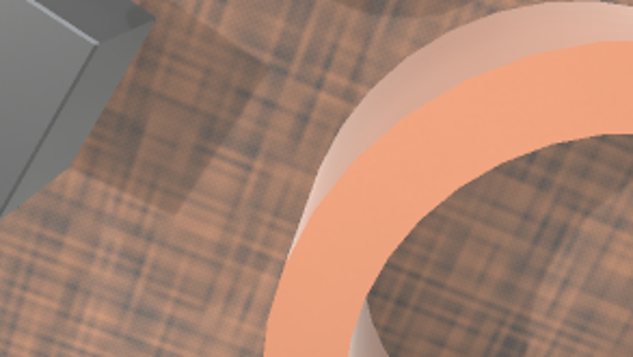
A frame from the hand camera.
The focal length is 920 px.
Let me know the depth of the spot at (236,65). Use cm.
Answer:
16.6 centimetres
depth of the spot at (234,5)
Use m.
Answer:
0.163 metres
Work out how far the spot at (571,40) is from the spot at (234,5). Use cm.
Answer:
6.7 centimetres
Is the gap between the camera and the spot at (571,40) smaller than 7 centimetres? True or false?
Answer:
false
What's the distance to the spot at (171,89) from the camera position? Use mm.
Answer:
168 millimetres
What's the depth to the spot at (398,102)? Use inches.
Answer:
5.1 inches
